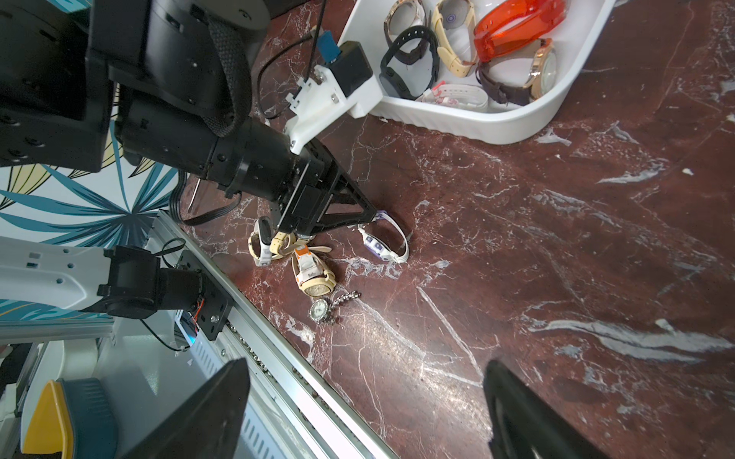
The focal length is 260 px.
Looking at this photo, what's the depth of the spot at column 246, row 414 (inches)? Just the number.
13.6
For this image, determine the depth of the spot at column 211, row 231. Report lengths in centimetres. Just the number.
49.8
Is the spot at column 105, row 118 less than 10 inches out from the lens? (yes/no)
Yes.
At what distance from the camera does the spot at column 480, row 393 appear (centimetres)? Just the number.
21.8
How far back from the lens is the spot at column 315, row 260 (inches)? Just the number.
12.0
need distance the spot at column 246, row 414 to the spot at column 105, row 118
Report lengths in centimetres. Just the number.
35.7
